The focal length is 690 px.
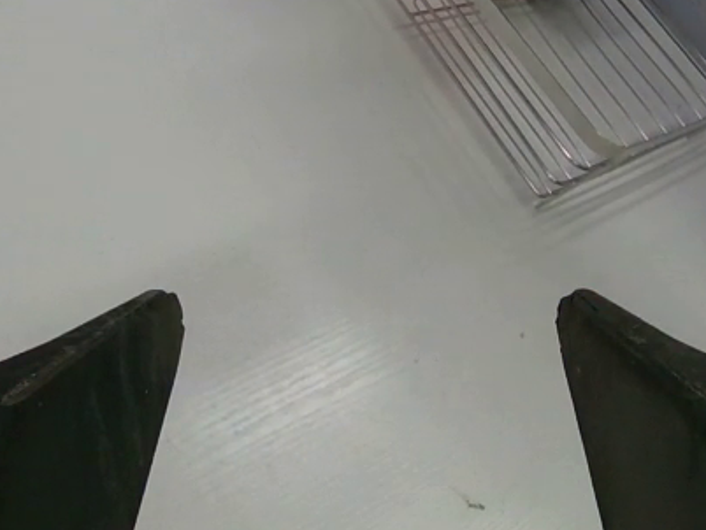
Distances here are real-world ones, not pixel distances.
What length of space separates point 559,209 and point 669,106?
0.759ft

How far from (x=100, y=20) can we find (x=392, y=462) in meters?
0.359

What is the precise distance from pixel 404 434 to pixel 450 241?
148 mm

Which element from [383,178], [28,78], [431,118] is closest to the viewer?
[28,78]

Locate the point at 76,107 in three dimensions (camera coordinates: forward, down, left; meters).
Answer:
(0.446, -0.101, 0.177)

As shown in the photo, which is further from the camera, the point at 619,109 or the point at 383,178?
the point at 619,109

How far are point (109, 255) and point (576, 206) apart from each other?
0.365 metres

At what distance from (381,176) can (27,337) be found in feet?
0.837

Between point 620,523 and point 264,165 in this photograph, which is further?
point 264,165

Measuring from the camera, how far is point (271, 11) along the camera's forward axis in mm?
544

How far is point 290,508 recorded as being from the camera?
38.0cm

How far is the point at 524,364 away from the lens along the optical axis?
18.63 inches

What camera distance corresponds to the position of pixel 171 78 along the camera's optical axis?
48.1 centimetres

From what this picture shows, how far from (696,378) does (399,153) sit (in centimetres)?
44.3

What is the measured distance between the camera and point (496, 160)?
55.4 centimetres

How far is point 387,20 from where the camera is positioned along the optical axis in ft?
1.928

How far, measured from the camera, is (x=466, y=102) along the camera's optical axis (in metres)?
0.573

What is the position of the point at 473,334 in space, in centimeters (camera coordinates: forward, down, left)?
(47.0, 4.7, -8.3)

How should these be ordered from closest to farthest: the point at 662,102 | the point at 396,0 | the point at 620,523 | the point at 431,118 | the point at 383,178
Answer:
the point at 620,523, the point at 383,178, the point at 431,118, the point at 396,0, the point at 662,102

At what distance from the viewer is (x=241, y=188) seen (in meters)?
0.460

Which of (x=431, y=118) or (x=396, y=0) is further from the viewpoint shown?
(x=396, y=0)

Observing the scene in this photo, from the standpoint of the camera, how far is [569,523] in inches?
16.96

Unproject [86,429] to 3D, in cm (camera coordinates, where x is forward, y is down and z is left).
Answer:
(10.7, 2.5, 4.0)
